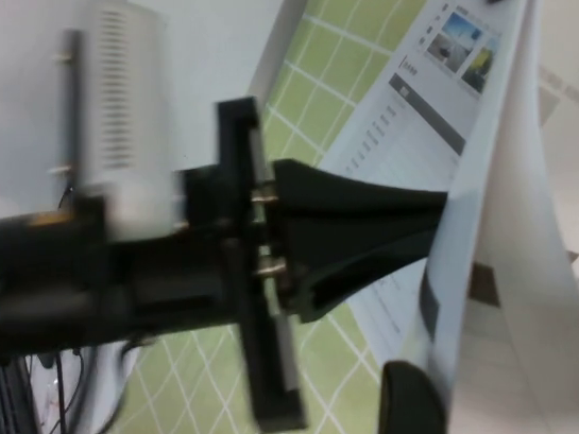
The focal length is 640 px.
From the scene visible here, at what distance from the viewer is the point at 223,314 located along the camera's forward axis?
253 mm

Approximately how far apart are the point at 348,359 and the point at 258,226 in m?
0.166

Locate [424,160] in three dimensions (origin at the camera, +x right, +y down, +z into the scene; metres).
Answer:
(0.080, -0.034, 0.389)

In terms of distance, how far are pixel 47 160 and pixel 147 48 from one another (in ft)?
4.010

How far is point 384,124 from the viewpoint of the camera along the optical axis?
1.423 feet

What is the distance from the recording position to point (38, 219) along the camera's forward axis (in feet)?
0.852

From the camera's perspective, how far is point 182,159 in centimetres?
73.0

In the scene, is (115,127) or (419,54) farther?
(419,54)

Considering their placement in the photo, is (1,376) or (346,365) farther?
(1,376)

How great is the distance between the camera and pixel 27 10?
1.184m

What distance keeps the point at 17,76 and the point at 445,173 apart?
1.094 meters

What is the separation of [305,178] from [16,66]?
1130 mm

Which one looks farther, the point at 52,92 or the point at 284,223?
the point at 52,92

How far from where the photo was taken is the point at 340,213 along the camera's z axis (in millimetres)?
263

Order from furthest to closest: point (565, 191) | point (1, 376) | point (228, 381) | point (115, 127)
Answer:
point (1, 376), point (228, 381), point (565, 191), point (115, 127)

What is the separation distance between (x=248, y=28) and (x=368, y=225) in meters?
0.466

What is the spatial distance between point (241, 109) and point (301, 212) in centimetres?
6.2

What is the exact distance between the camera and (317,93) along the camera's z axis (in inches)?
20.40

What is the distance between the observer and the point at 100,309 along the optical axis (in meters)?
0.253

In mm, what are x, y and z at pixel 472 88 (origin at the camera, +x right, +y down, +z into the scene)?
(104, -73, 375)

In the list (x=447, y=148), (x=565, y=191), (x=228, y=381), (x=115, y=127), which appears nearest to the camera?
(x=115, y=127)

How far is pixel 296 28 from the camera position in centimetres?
58.3

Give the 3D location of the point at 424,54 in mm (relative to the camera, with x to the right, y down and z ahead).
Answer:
(86, -104, 421)
